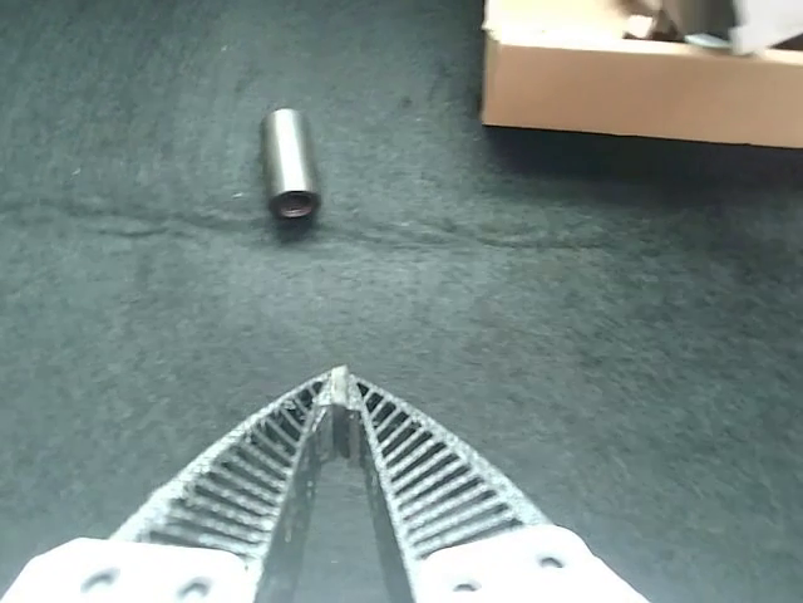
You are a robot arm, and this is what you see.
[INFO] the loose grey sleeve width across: 0.016 metres.
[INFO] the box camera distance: 0.184 metres.
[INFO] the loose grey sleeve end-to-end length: 0.037 metres.
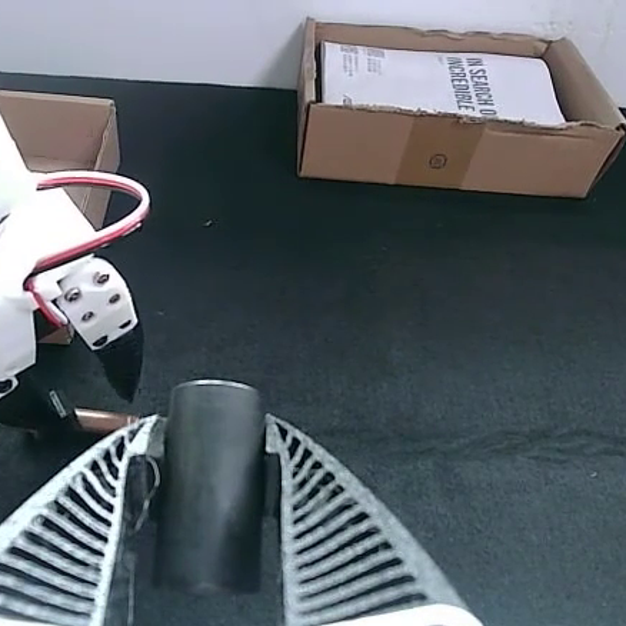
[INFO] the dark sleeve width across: 0.020 metres.
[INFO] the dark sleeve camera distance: 0.121 metres.
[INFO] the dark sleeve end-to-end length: 0.039 metres.
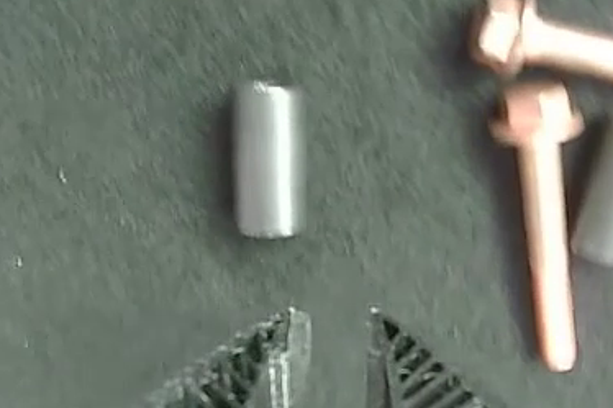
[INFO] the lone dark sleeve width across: 0.017 metres.
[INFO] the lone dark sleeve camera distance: 0.174 metres.
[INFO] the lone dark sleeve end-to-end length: 0.037 metres.
